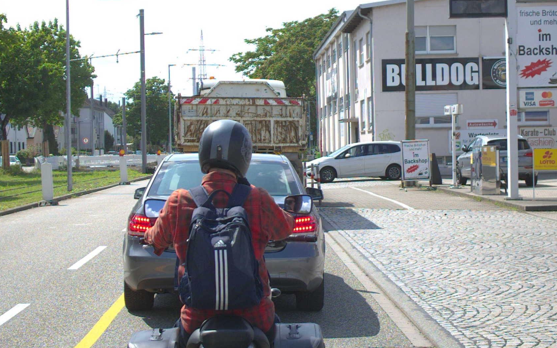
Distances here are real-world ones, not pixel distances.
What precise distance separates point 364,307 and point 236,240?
6.56 meters

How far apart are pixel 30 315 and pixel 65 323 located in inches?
19.5

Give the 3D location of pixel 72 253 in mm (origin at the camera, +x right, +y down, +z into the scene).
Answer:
(-2953, 1127, 16217)

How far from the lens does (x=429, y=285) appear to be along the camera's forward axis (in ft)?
40.0

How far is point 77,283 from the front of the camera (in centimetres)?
1275

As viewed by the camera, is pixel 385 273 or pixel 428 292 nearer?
pixel 428 292

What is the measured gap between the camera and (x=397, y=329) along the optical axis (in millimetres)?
9682

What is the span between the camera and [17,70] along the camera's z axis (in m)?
74.0

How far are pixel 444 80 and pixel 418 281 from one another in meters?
37.8

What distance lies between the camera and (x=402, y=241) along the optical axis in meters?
17.5

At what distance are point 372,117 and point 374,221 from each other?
3399cm

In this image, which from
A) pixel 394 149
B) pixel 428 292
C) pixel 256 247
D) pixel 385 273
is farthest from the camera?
pixel 394 149

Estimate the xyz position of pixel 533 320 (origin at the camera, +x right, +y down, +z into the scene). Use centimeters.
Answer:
(216, 123, 963)

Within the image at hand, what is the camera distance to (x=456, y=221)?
2122cm

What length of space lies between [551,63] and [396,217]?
5771 mm

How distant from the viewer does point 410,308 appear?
10.8 metres

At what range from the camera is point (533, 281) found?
12.1 metres

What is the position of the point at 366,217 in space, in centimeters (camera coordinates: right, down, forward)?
(180, 89, 2328)

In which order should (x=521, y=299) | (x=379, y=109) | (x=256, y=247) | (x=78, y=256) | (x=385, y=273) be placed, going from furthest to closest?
(x=379, y=109)
(x=78, y=256)
(x=385, y=273)
(x=521, y=299)
(x=256, y=247)

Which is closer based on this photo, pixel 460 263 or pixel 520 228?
pixel 460 263

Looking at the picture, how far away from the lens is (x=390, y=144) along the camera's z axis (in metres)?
47.7

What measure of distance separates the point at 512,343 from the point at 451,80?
4176 cm

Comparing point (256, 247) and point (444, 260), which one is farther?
point (444, 260)
